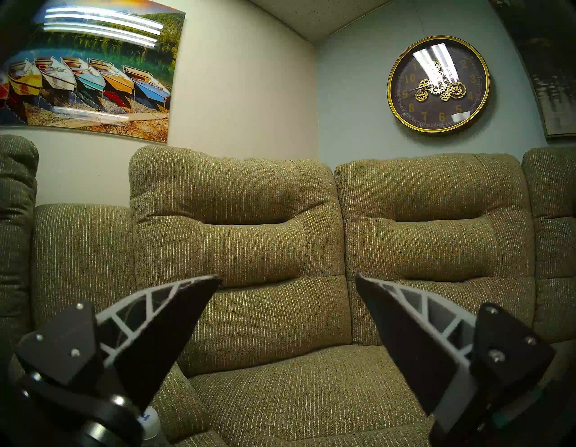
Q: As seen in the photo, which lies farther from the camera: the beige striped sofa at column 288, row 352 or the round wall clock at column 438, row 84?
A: round wall clock
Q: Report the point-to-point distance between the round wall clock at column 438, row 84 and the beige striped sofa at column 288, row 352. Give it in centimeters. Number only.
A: 148.1
